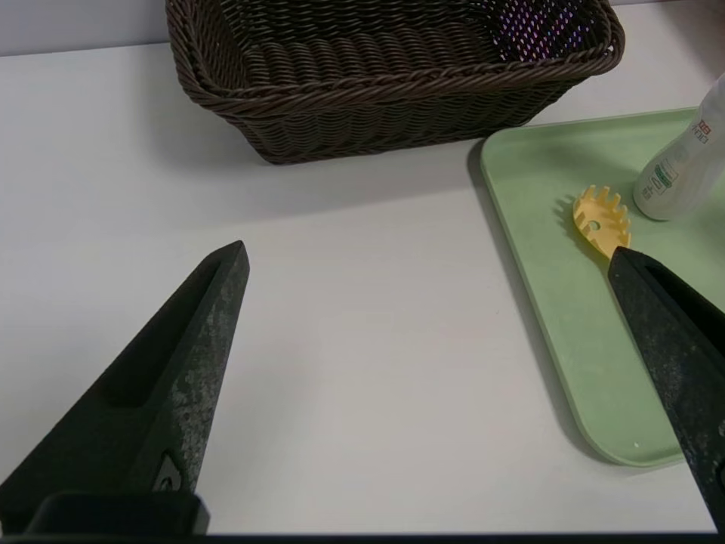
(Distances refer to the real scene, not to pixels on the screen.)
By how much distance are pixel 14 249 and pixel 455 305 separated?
0.310 metres

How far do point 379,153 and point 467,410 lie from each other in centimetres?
21.5

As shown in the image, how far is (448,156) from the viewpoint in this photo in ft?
1.315

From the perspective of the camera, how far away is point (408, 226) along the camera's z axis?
1.200ft

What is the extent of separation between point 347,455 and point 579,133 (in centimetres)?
32.5

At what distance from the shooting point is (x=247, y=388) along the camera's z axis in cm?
30.6

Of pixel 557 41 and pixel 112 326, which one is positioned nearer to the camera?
pixel 112 326

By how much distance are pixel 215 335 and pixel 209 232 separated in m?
0.275

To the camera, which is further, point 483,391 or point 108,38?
point 108,38

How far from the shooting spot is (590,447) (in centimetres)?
29.0

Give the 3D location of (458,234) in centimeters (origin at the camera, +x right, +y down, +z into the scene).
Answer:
(7.2, -2.8, 36.3)

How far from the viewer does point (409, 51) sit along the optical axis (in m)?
0.441

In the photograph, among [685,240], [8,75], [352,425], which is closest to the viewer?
[352,425]

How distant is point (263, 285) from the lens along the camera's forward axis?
1.118 feet

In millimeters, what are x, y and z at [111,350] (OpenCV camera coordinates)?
(-159, 50, 318)

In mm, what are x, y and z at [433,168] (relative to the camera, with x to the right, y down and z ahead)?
(59, -84, 394)

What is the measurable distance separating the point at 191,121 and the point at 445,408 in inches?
12.11

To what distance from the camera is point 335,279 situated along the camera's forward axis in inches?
13.53

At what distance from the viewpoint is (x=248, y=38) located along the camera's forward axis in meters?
0.434

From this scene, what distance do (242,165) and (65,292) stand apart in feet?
0.505

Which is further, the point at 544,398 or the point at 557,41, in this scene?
the point at 557,41

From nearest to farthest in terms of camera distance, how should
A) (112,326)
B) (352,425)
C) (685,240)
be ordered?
1. (352,425)
2. (112,326)
3. (685,240)

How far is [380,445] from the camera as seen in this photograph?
29.0 cm
